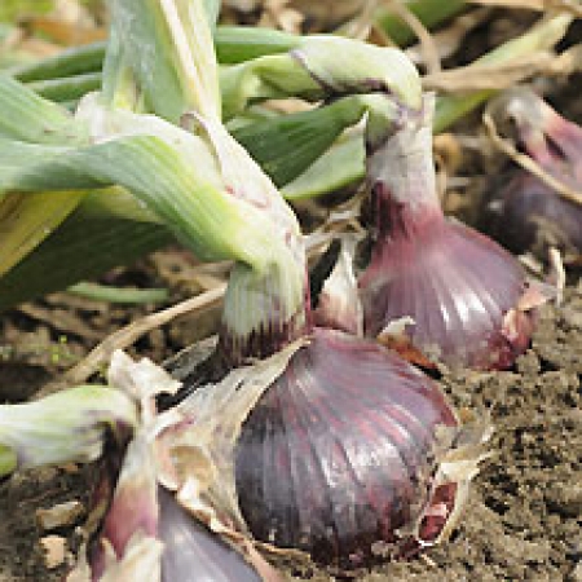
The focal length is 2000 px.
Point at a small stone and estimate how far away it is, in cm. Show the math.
Location: (60, 515)
Edges: (38, 521), (84, 508)
Size in the image = √((84 - 38)² + (521 - 508)²) = 48 px
Real size ≈ 1.8 cm
Distance = focal length · real size / size in the image = 2000 · 1.8 / 48 = 75.0 cm
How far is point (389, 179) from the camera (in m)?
0.81
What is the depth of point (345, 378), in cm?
73.7
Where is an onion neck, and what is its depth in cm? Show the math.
Location: (405, 179)
Edges: (396, 236), (427, 96)
Size in the image = √((427 - 396)² + (236 - 96)²) = 143 px
Real size ≈ 5.9 cm
Distance = focal length · real size / size in the image = 2000 · 5.9 / 143 = 82.5 cm
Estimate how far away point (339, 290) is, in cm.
78.5
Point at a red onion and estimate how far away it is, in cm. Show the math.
Location: (437, 265)
Edges: (380, 149), (486, 366)
Size in the image = √((486 - 380)² + (366 - 149)²) = 242 px
Real size ≈ 9.9 cm
Distance = focal length · real size / size in the image = 2000 · 9.9 / 242 = 81.8 cm
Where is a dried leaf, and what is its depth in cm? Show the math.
Location: (490, 74)
Edges: (423, 86), (554, 62)
Size in the image = √((554 - 423)² + (86 - 62)²) = 133 px
Real size ≈ 6.4 cm
Distance = focal length · real size / size in the image = 2000 · 6.4 / 133 = 96.2 cm
